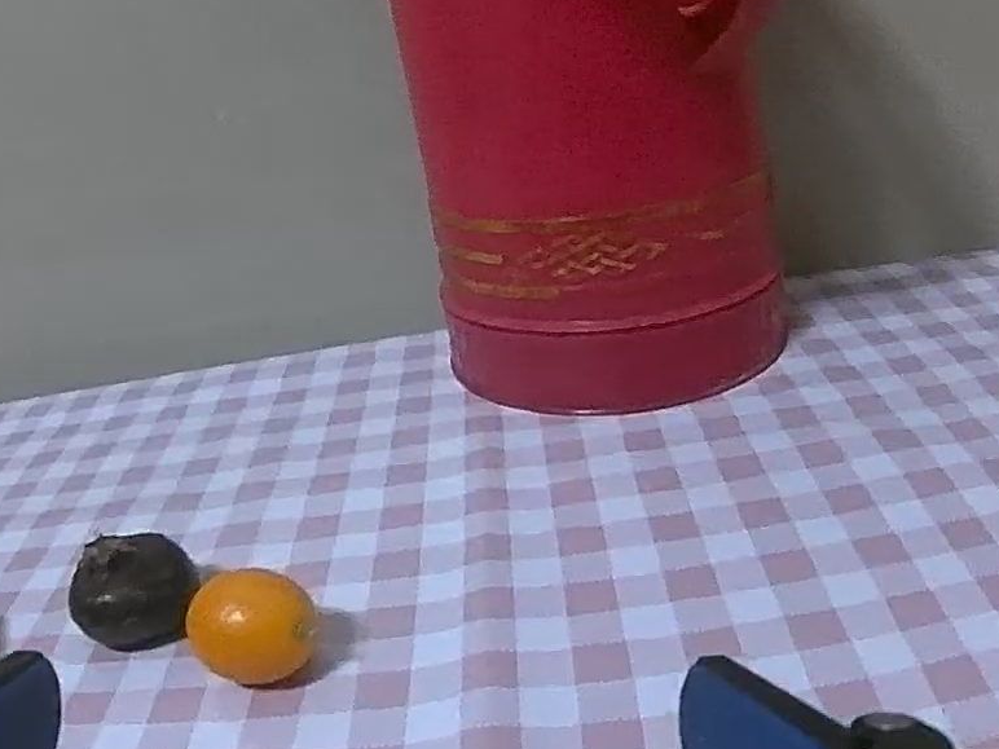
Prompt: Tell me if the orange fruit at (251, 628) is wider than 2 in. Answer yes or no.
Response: no

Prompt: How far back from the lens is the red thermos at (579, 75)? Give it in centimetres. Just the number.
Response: 31.6

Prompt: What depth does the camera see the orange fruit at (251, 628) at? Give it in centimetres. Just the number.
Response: 25.1

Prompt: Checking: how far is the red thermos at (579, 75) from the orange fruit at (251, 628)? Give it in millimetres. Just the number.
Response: 215

